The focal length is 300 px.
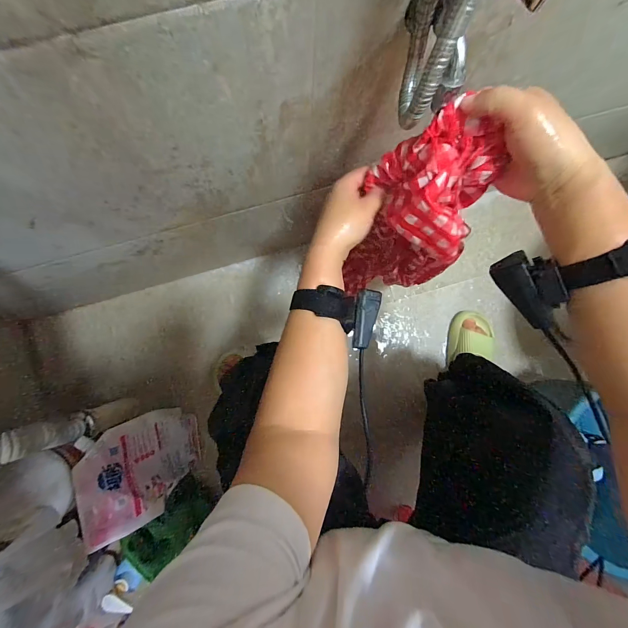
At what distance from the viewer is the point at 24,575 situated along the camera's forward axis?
281 millimetres

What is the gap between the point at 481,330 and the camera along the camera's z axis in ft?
2.497

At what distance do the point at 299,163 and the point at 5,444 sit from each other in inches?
21.09

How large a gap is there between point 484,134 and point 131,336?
825mm

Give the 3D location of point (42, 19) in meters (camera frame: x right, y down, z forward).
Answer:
(-0.160, -0.173, 0.178)

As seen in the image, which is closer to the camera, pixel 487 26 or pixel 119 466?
pixel 487 26

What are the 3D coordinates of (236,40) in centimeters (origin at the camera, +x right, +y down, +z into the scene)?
(-5.7, -20.0, 22.1)

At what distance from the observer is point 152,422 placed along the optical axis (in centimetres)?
64.9

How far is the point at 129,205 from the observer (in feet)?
1.251

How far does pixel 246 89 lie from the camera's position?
0.266m

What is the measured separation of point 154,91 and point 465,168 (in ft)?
0.901

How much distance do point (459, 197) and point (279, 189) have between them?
9.89 inches

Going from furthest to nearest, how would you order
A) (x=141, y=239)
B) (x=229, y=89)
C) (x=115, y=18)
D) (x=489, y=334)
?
(x=489, y=334) → (x=141, y=239) → (x=229, y=89) → (x=115, y=18)

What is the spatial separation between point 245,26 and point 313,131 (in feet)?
0.481

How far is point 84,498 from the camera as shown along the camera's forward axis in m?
0.516

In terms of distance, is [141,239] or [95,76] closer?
[95,76]

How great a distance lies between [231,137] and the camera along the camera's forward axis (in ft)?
1.052

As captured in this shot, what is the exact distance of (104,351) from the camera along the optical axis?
2.471 ft

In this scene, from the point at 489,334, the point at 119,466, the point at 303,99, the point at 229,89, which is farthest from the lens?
the point at 489,334

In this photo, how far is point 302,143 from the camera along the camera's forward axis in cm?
36.7

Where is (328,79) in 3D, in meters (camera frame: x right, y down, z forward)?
(0.014, -0.220, 0.284)

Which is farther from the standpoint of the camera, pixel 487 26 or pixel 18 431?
pixel 18 431

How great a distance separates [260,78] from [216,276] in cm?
56.8
